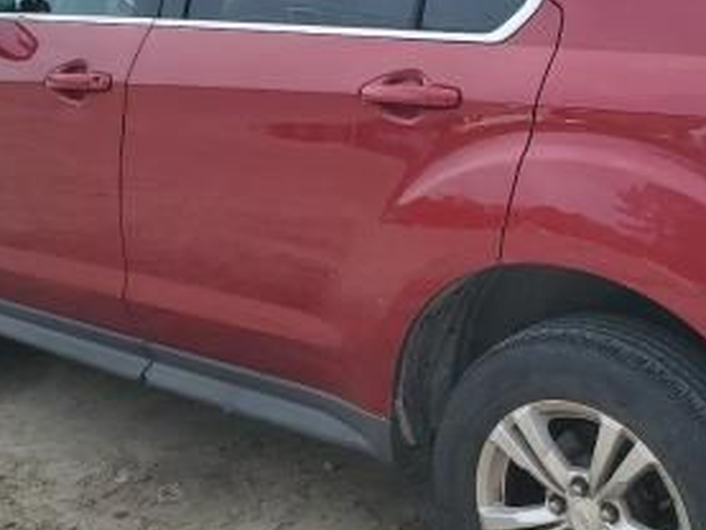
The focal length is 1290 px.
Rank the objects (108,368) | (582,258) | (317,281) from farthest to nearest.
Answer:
(108,368) → (317,281) → (582,258)

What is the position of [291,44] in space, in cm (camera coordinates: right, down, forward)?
(-14, -50, 290)

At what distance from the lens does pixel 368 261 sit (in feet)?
9.12

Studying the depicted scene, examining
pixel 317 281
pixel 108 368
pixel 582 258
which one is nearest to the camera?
pixel 582 258

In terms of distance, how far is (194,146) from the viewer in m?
3.07

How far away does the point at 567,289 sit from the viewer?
269 cm

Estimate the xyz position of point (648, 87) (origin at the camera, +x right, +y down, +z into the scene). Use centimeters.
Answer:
(54, -32, 230)

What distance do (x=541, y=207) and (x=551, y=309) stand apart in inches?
15.8

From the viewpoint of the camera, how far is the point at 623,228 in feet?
7.64

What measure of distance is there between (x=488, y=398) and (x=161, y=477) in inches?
52.6

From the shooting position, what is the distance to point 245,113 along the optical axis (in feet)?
9.68

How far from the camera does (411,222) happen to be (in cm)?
266

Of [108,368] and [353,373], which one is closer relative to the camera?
[353,373]

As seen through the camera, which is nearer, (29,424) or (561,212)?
(561,212)

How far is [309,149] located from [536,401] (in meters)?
0.75

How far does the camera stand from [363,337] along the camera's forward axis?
285cm

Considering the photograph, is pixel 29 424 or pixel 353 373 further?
pixel 29 424

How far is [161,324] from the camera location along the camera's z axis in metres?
3.34

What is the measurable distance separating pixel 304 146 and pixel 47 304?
3.82 ft

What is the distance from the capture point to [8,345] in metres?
4.66

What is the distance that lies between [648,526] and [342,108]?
106cm

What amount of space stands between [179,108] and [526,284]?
0.95m

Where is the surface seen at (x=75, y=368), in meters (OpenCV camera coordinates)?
(-0.92, 0.34, 4.45)
